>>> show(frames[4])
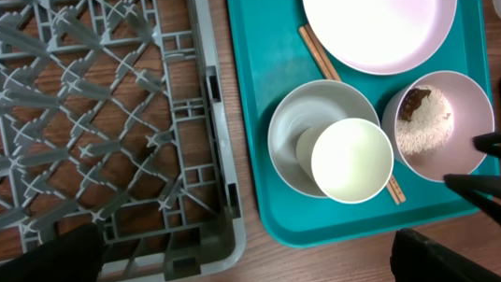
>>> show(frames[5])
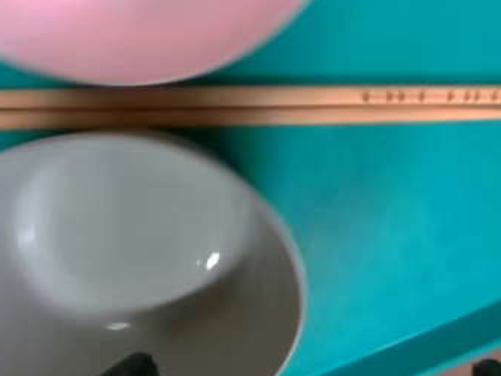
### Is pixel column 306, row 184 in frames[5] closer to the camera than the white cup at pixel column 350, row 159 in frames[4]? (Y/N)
Y

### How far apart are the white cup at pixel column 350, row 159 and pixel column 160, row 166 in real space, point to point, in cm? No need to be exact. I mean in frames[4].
19 cm

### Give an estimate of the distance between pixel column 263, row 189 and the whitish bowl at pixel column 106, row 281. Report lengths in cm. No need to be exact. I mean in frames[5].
8 cm

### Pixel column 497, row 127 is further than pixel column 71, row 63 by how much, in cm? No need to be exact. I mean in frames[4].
10 cm

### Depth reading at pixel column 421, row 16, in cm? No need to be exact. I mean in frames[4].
36 cm

